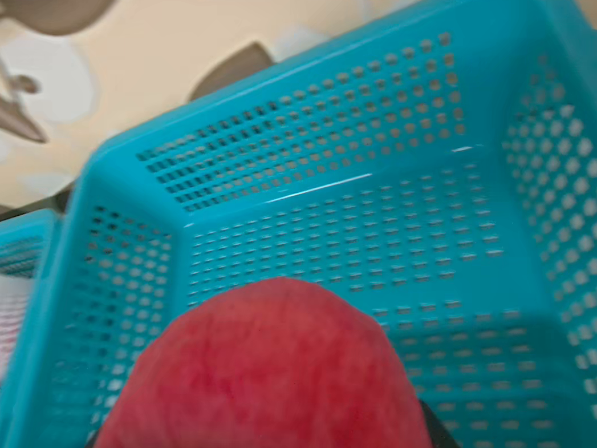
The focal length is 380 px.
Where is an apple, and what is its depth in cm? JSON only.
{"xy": [262, 442], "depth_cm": 5.8}
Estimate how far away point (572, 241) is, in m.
0.196
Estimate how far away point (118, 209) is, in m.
0.327
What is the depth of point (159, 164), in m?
0.327
